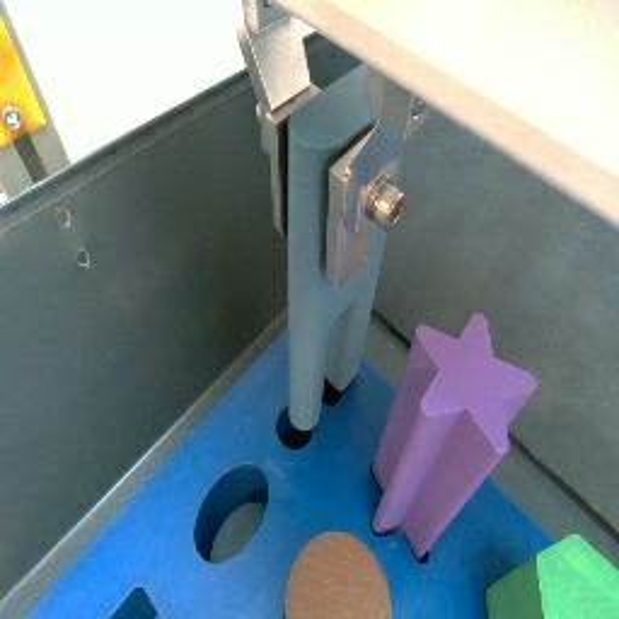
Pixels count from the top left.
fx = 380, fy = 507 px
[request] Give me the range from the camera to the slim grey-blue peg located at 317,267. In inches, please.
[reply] Approximately 6.1 in.
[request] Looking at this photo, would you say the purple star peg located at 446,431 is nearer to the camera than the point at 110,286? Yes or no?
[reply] Yes.
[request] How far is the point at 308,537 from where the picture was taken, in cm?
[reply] About 20.1 cm.
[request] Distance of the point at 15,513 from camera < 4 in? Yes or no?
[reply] No.
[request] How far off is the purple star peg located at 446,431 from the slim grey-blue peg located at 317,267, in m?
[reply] Just about 0.068 m.
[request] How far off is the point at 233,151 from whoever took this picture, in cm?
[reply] Roughly 25.6 cm from the viewpoint.
